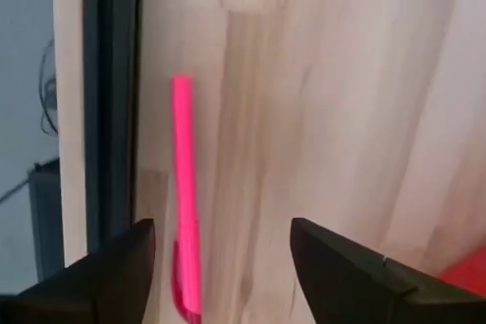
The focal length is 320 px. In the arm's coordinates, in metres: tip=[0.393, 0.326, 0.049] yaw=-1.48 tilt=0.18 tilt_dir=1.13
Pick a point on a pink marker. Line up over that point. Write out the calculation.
Pink marker: at (186, 196)
Spot straight below the gripper: (234, 189)
Error right in the picture ≈ -0.023 m
Error up in the picture ≈ -0.002 m
Picture right, in the arm's axes = (cos(yaw), sin(yaw)) = (cos(-1.48), sin(-1.48)) = (0.091, -0.996)
Picture up, in the arm's axes = (-sin(yaw), cos(yaw)) = (0.996, 0.091)
Move = error right × picture right + error up × picture up = -0.023 × (0.091, -0.996) + (-0.002) × (0.996, 0.091) = (-0.004, 0.023) m
Target = tip + move = (0.393, 0.326) + (-0.004, 0.023) = (0.389, 0.349) m
Distance to move = √((-0.004)² + 0.023²) = 0.023 m
Already lined up (within 0.02 m)? 0.023 ≥ 0.02, so no
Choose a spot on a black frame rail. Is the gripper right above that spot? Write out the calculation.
Black frame rail: at (111, 128)
Spot straight below the gripper: (234, 189)
Error right in the picture ≈ -0.054 m
Error up in the picture ≈ 0.033 m
Picture right, in the arm's axes = (cos(yaw), sin(yaw)) = (cos(-1.48), sin(-1.48)) = (0.091, -0.996)
Picture up, in the arm's axes = (-sin(yaw), cos(yaw)) = (0.996, 0.091)
Move = error right × picture right + error up × picture up = -0.054 × (0.091, -0.996) + 0.033 × (0.996, 0.091) = (0.028, 0.057) m
Target = tip + move = (0.393, 0.326) + (0.028, 0.057) = (0.421, 0.383) m
Distance to move = √(0.028² + 0.057²) = 0.064 m
Lined up (within 0.02 m)? 0.064 ≥ 0.02, so no
